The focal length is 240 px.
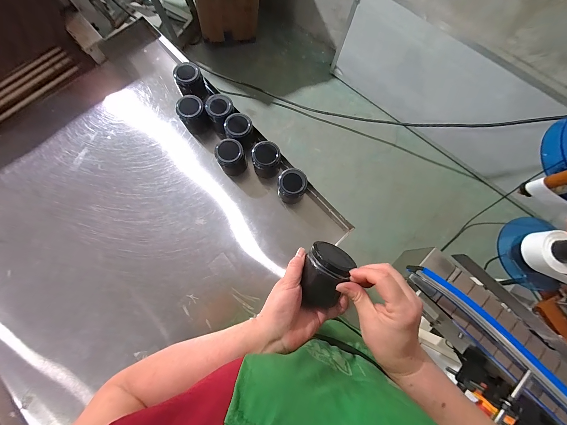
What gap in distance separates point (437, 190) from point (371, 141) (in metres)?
0.432

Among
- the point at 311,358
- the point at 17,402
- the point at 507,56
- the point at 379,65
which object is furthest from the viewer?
the point at 379,65

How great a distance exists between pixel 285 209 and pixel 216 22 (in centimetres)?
126.7

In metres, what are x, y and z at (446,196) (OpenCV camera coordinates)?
(0.851, -0.085, 1.252)

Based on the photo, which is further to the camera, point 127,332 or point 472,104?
point 472,104

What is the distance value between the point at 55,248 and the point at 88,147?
0.256 meters

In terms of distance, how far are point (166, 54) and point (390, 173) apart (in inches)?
43.97

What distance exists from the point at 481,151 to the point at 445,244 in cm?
50.4

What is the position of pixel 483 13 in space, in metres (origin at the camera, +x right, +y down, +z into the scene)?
(0.748, -0.744, 0.895)

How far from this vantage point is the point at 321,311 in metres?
0.325

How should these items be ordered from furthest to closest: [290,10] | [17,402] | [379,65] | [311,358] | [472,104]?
[290,10] → [379,65] → [472,104] → [17,402] → [311,358]

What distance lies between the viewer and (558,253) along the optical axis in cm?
50.1

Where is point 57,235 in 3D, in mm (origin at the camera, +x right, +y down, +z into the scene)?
(-537, 55, 568)

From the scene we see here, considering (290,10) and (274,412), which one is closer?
(274,412)

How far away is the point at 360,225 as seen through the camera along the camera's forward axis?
1306 millimetres

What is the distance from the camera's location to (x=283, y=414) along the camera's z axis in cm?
19.0

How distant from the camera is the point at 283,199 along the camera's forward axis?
0.598m

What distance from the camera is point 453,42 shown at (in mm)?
982

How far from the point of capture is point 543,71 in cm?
91.1

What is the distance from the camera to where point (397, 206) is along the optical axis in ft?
4.137

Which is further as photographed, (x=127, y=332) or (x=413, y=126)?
(x=413, y=126)

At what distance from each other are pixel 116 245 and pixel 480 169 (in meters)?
1.601

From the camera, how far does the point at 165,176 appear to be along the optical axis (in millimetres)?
605
